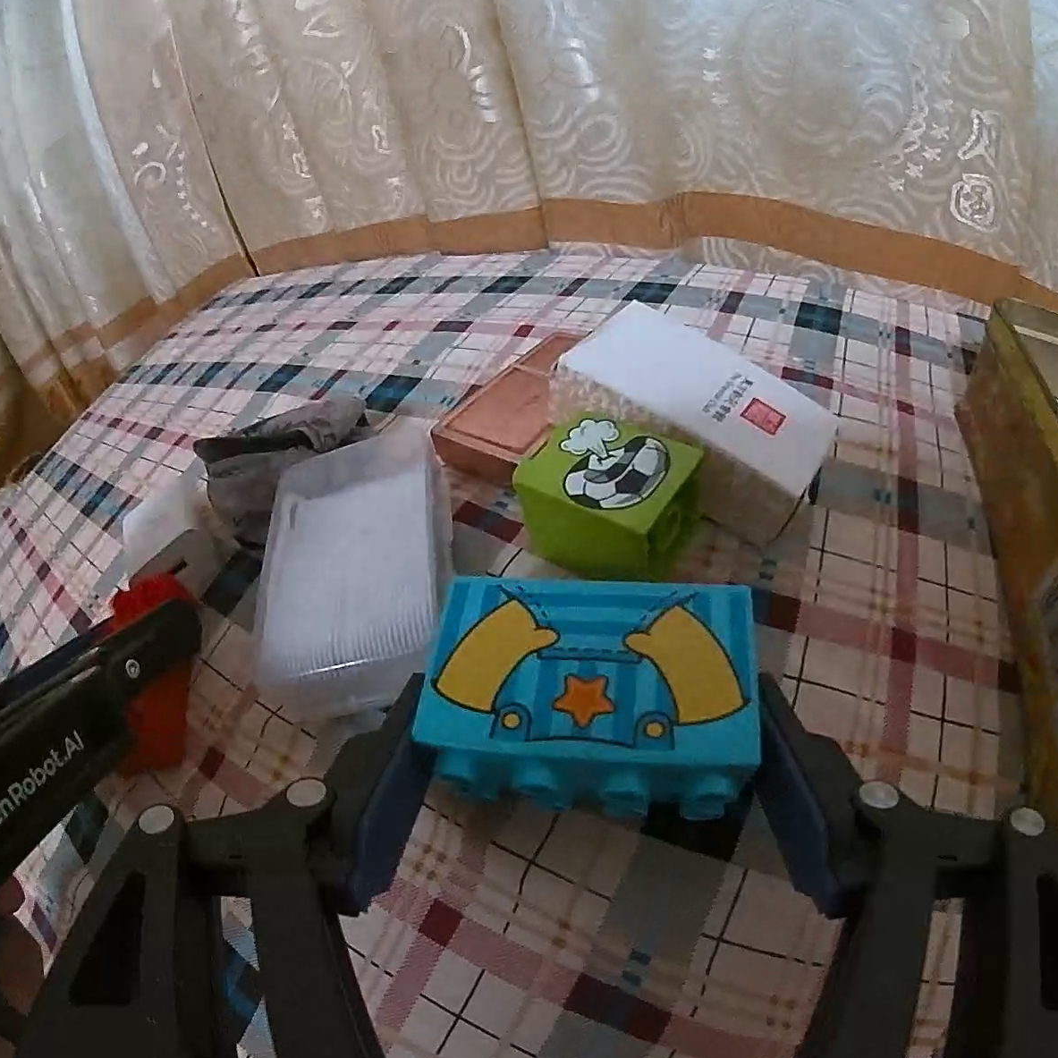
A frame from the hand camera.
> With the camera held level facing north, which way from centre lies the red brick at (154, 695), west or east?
west
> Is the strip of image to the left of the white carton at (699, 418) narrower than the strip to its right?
no
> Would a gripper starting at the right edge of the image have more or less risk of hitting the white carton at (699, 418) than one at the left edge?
more
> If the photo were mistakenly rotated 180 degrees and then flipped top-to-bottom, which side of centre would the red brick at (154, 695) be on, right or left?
right
